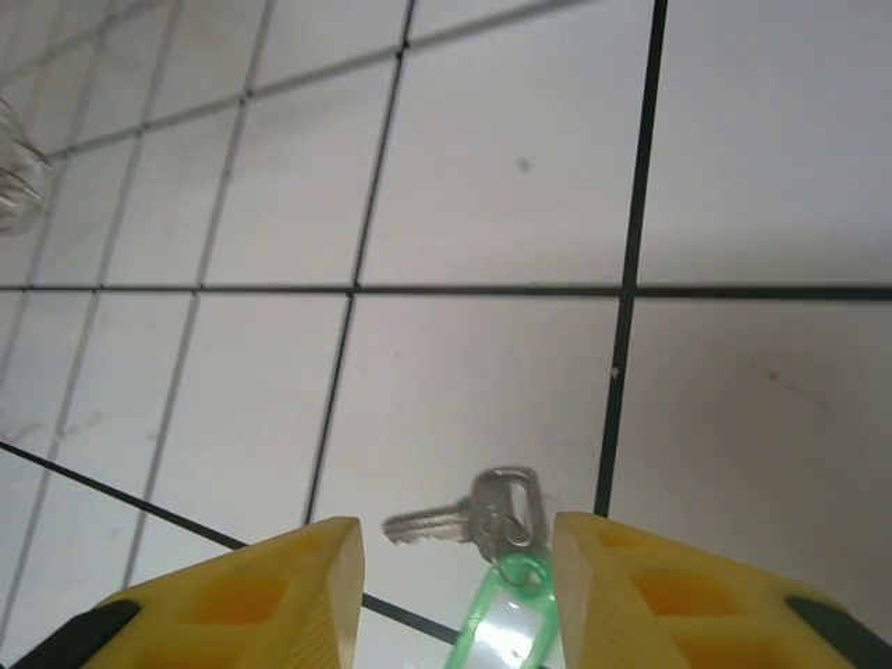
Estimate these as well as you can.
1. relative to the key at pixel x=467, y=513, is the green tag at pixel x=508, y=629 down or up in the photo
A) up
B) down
B)
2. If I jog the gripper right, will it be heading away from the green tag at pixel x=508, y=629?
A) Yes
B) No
B)
